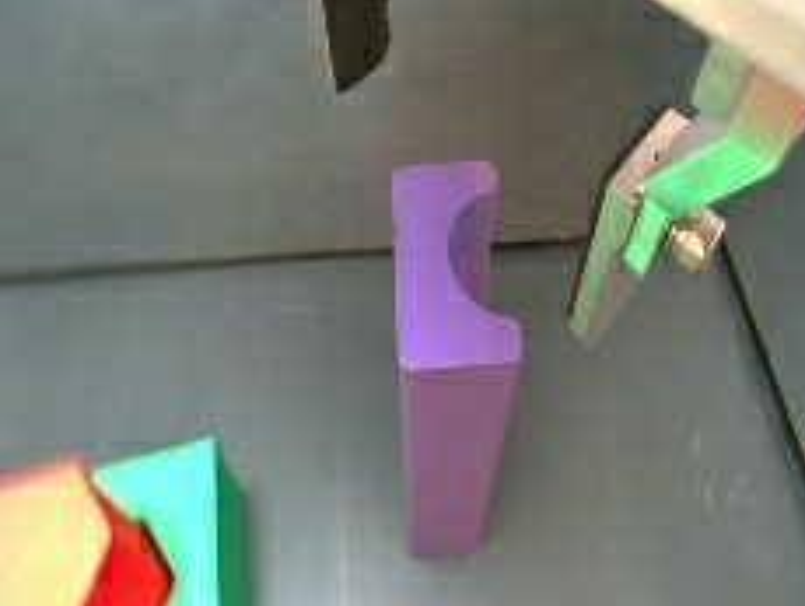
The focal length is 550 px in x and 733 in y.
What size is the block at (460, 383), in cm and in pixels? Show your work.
Actual span ≈ 15.0 cm
Edges: (449, 166), (469, 551)
Span in pixels = √((469 − 449)² + (551 − 166)²) = 386 px
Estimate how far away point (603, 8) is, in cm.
33.2
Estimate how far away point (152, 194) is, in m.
0.33
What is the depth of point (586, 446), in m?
0.30
